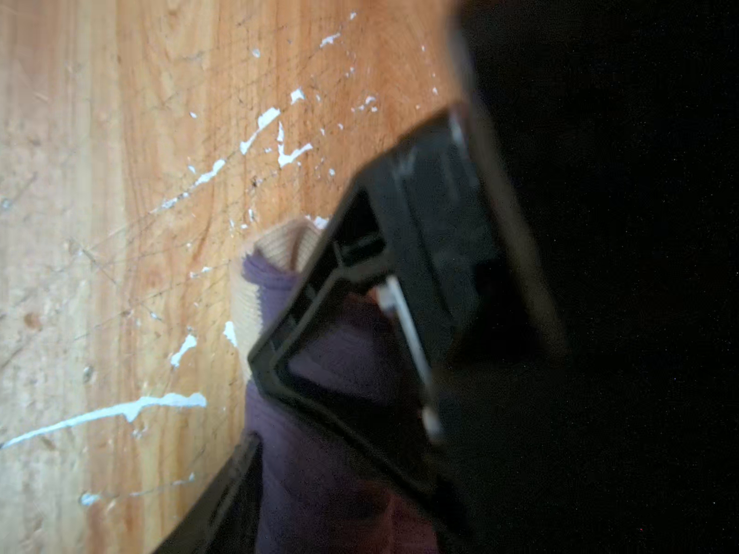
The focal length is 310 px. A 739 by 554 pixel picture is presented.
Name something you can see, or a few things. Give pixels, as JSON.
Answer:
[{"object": "purple sock", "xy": [336, 354]}]

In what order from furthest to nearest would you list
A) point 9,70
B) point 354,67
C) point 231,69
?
point 354,67 → point 231,69 → point 9,70

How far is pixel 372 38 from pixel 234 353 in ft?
0.47

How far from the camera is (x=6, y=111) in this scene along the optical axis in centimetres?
8.0

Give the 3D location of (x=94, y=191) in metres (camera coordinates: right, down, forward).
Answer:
(-0.085, -0.025, 0.090)

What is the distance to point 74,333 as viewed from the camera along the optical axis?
0.09 metres

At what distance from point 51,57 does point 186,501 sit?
0.449ft

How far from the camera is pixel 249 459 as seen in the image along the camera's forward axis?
0.259ft

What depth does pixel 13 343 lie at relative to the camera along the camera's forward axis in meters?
0.08

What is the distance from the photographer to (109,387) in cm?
9.0

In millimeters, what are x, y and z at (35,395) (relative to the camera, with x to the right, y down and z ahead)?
(-94, 31, 82)

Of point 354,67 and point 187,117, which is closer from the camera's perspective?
point 187,117

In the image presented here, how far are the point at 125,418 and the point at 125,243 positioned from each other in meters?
0.05

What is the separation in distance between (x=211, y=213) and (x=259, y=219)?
1.7 centimetres

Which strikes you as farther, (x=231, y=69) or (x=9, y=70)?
(x=231, y=69)

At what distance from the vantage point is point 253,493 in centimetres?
8.3

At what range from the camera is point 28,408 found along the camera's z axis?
8.1cm

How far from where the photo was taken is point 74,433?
0.282 feet
